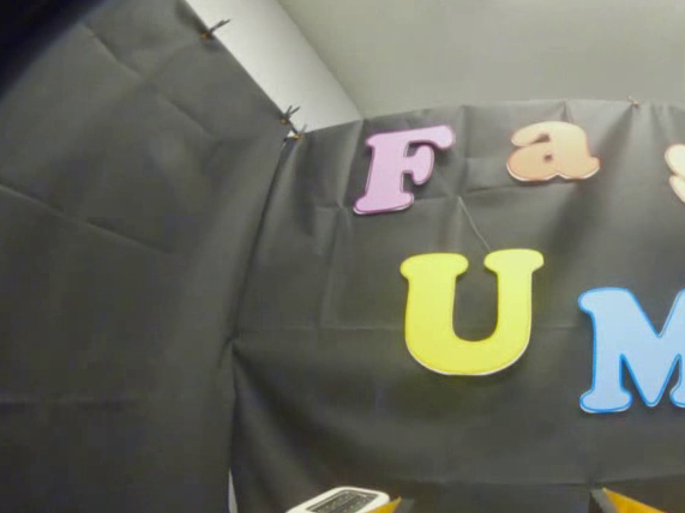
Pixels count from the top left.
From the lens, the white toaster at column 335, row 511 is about 0.576 meters away.
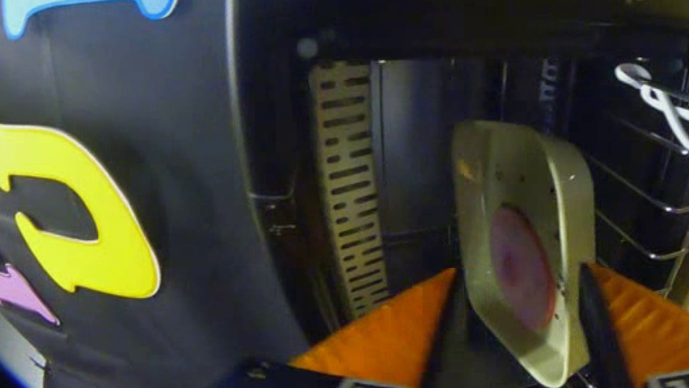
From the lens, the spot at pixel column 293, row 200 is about 0.123 meters away.
